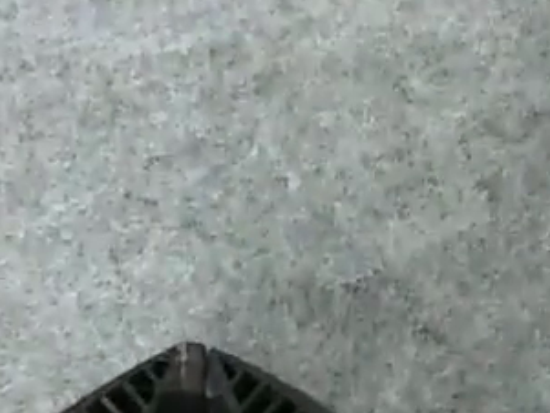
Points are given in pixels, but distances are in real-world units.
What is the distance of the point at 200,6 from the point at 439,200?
5.3 cm

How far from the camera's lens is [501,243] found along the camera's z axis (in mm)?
138

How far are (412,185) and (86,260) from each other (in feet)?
0.184

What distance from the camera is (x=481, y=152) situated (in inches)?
5.52

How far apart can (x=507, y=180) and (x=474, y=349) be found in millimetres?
28

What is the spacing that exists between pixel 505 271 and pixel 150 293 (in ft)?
0.192

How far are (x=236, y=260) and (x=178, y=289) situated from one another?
0.011m

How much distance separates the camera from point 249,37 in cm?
14.4

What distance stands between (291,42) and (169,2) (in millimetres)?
23

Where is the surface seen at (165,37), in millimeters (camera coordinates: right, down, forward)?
(-19, -29, 144)

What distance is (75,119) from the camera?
0.142 metres

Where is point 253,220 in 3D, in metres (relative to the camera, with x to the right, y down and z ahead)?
(-0.004, 0.002, 0.140)

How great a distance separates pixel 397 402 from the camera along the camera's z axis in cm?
13.6

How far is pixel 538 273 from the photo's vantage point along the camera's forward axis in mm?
138

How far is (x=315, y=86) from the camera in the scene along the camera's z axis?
5.60 inches

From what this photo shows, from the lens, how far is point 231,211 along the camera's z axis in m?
0.140

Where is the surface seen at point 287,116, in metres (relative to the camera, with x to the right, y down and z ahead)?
(0.002, -0.015, 0.142)

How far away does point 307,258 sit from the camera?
0.139m
